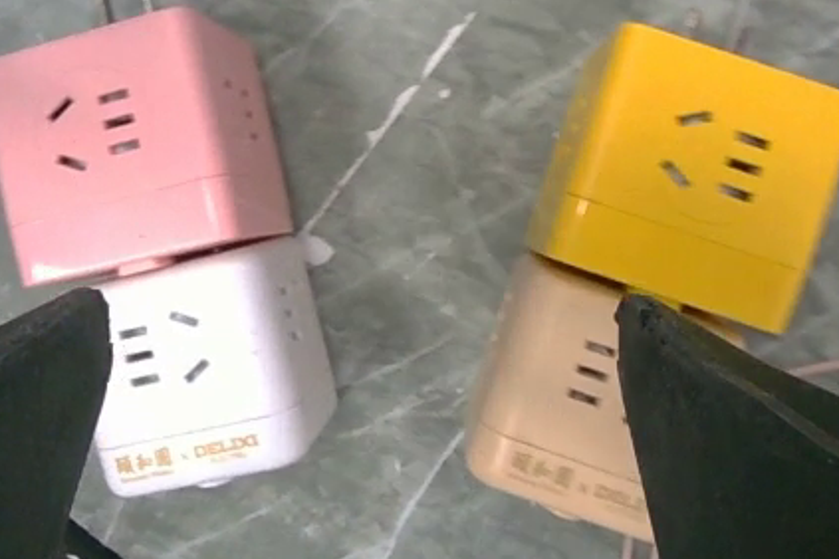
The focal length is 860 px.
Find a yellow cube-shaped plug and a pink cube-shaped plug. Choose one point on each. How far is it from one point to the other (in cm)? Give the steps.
Yellow cube-shaped plug: at (701, 151), depth ≈ 19.8 cm
Pink cube-shaped plug: at (133, 145), depth ≈ 21.0 cm
Offset in the image plane ≈ 13.4 cm
Depth offset = 21.0 - 19.8 = 1.2 cm
Straight-line distance = √(offset in the image plane² + depth offset²) = √(13.4² + 1.2²) = 13.5 cm
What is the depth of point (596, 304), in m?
0.211
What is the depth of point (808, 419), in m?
0.089
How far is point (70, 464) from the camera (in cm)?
13.1
